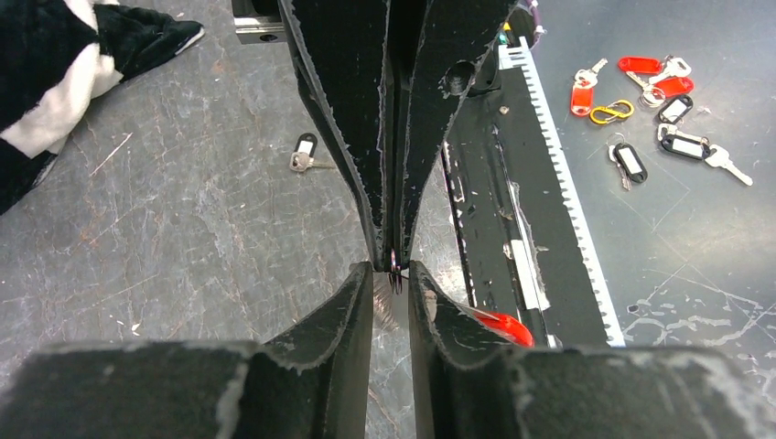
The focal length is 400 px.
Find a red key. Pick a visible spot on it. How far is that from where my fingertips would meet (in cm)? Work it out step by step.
Where the fingertips would meet: pixel (389, 270), depth ≈ 14.9 cm
Red key: pixel (648, 66), depth ≈ 46.6 cm
Forward = object depth - fingertip depth = 46.6 - 14.9 = 31.7 cm
Right of the fingertips ≈ 30.4 cm
Down from the fingertips ≈ -20.3 cm
Total distance = √(forward² + right² + down²) = √(31.7² + 30.4² + (-20.3)²) = 48.4 cm
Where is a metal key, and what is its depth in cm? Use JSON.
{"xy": [717, 160], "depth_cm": 41.3}
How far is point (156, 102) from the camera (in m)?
0.50
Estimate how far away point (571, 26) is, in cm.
50.0
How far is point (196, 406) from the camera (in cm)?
3.1
